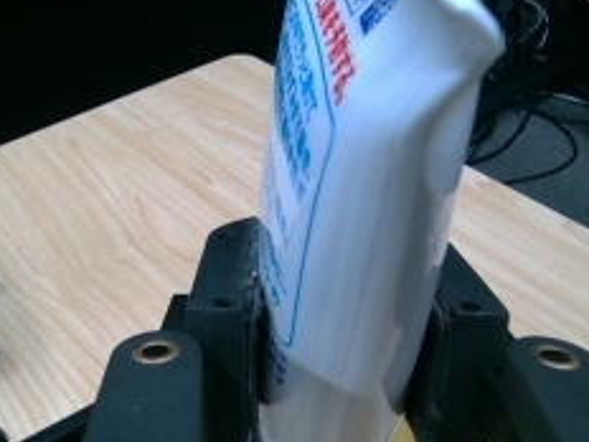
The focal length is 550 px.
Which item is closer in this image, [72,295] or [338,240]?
[338,240]

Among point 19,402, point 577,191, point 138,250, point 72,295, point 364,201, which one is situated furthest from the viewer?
point 577,191

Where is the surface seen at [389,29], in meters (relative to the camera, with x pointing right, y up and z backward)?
(0.010, 0.019, -0.057)

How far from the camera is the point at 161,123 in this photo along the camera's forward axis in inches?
20.86

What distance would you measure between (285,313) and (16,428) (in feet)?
0.943

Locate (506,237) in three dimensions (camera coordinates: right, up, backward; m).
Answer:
(0.158, -0.013, -0.416)

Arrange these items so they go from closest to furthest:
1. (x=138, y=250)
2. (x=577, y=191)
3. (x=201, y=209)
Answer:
1. (x=138, y=250)
2. (x=201, y=209)
3. (x=577, y=191)

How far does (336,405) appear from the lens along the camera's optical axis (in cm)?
7.7

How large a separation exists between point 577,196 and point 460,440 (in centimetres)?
155.7

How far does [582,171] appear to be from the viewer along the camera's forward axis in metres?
1.547

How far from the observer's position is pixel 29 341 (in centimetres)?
34.0

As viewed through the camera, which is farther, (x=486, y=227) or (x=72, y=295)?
(x=486, y=227)

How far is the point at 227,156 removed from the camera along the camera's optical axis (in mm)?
491

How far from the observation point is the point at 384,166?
0.193 ft

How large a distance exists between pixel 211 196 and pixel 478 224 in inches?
8.28

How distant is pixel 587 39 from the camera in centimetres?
173.9

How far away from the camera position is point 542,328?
0.353 metres

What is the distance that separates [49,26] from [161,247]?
1.826 feet

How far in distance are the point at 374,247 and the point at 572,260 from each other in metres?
0.386

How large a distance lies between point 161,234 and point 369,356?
0.360 metres

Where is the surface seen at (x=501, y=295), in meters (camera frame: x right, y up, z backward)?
(0.139, -0.051, -0.373)

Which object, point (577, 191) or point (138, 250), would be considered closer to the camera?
point (138, 250)

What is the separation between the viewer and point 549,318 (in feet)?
1.177
